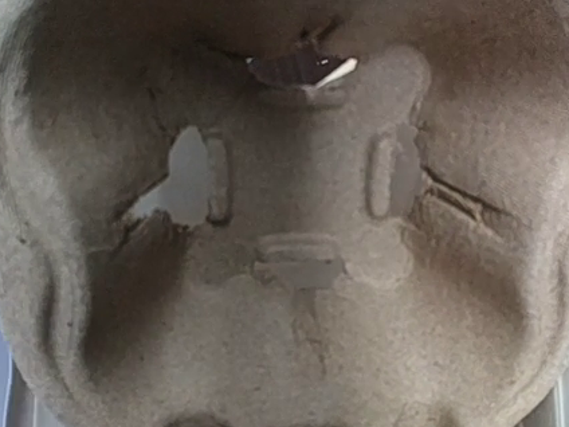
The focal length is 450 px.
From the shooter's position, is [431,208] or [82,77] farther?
[431,208]

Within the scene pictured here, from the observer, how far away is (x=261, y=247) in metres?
0.102

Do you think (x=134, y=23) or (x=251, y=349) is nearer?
(x=134, y=23)

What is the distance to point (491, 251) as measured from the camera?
3.01 inches

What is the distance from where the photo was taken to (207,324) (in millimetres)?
92

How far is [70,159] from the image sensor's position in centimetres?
6.3

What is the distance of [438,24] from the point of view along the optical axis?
7.1cm

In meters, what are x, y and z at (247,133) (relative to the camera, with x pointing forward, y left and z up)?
(0.095, 0.008, 0.017)

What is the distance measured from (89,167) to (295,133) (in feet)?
0.147

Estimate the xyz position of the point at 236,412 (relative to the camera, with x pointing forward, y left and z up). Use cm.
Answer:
(7.9, 0.9, -3.7)

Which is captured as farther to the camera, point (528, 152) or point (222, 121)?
point (222, 121)

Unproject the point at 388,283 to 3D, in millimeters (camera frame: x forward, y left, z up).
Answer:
(100, -24, -16)

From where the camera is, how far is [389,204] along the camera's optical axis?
9.9 cm

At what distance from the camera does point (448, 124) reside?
0.085m

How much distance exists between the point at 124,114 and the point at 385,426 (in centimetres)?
7.5

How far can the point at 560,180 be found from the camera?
63 mm

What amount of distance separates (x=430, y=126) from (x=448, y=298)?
0.036 meters

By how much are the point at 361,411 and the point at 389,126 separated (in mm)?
59

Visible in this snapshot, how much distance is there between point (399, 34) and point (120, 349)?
0.252ft

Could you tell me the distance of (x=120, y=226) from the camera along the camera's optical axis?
0.073 m

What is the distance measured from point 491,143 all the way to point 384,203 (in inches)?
1.18
